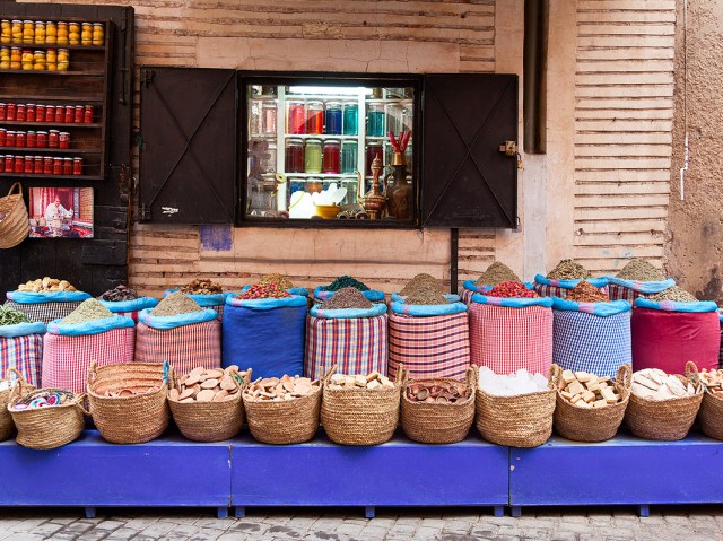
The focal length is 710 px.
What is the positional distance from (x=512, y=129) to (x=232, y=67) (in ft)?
8.19

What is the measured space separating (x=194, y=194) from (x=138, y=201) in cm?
49

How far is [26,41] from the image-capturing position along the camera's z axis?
5.93 metres

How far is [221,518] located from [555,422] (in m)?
1.86

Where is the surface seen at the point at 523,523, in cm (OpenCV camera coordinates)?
(84, 130, 364)

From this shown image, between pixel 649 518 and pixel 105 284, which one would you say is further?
pixel 105 284

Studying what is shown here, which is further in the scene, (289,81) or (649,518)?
(289,81)

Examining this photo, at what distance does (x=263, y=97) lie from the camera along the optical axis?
6340 millimetres

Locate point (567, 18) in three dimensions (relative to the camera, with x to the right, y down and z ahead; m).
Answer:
(1.82, -2.23, 6.25)

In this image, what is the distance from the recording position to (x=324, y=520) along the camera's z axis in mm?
3654

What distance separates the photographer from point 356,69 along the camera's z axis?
6176 millimetres

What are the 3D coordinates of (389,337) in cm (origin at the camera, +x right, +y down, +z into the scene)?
(17, 42, 444)

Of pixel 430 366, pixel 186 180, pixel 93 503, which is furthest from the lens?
pixel 186 180

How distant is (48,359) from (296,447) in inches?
60.5

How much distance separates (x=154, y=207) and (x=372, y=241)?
1907 mm

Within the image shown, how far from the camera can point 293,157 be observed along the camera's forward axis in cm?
655

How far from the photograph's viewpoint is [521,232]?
6.31 m

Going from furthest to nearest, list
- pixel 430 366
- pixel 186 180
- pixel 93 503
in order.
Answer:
pixel 186 180
pixel 430 366
pixel 93 503

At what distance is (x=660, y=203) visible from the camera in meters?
6.39

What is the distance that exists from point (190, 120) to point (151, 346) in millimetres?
2601

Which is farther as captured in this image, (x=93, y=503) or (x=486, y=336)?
(x=486, y=336)

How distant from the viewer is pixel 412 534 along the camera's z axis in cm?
350

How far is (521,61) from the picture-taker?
6.20m
